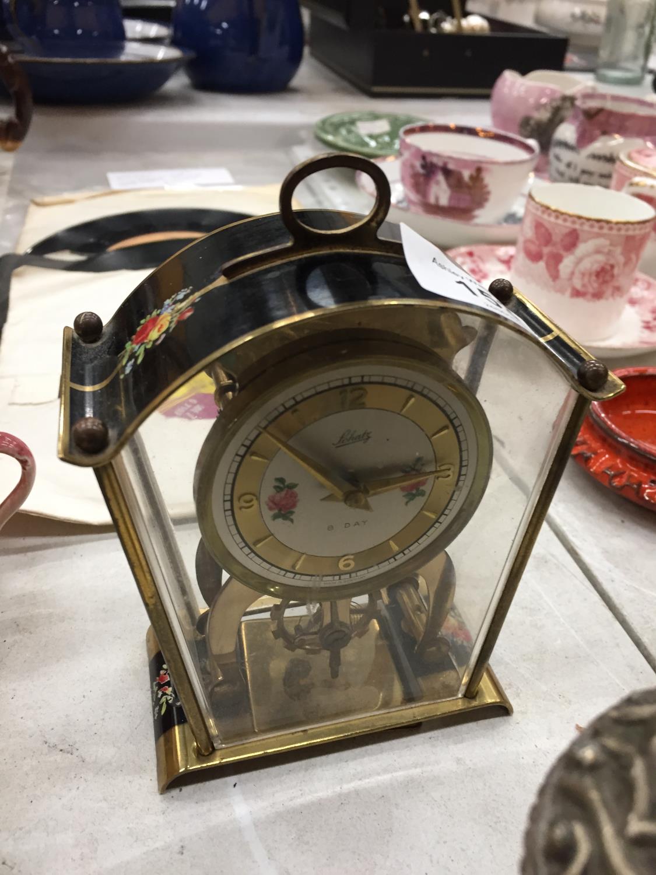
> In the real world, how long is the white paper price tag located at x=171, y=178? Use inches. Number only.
3.7
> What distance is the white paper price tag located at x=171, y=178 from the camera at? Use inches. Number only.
30.0
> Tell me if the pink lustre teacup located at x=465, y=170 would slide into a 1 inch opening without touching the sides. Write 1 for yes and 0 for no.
0
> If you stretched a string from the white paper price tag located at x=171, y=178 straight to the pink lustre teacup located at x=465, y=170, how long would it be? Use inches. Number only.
9.8
